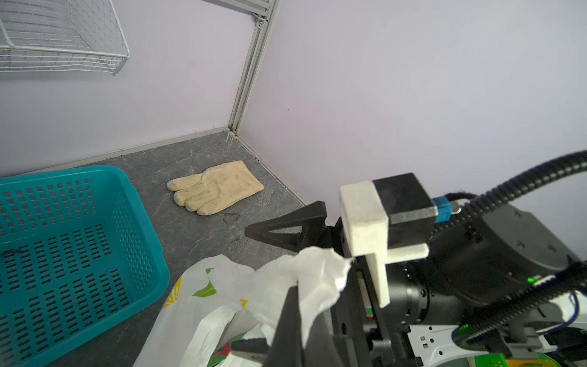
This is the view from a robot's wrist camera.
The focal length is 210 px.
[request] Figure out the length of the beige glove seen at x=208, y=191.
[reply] Approx. 24.2 cm.
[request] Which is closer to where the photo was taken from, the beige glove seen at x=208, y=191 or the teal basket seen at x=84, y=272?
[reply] The teal basket.
